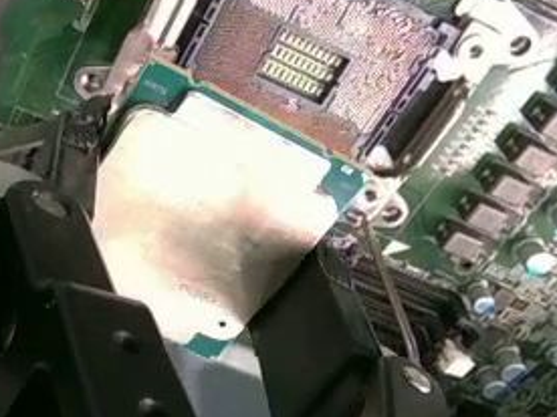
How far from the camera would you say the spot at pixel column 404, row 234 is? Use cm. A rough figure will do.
25 centimetres.
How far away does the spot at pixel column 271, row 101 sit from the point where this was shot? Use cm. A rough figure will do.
21 centimetres.
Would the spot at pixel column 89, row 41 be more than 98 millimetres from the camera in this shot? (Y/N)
Y.
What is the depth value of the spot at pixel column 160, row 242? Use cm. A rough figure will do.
15 centimetres.
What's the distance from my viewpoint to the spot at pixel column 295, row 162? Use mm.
147 millimetres.
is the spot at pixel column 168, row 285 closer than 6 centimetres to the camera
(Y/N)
N.
